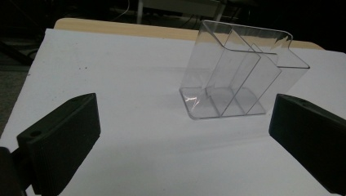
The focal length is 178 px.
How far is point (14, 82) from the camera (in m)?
1.027
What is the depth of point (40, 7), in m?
1.191
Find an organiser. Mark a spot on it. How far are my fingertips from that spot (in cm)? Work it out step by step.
Where the fingertips would meet: at (188, 109), depth ≈ 11.4 cm
Organiser: at (238, 82), depth ≈ 20.9 cm
Forward = object depth − fingertip depth = 20.9 − 11.4 = 9.5 cm
Right of the fingertips ≈ 6.7 cm
Down from the fingertips ≈ -2.6 cm
Total distance = √(forward² + right² + down²) = √(9.5² + 6.7² + (-2.6)²) = 11.9 cm
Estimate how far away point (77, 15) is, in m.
1.539
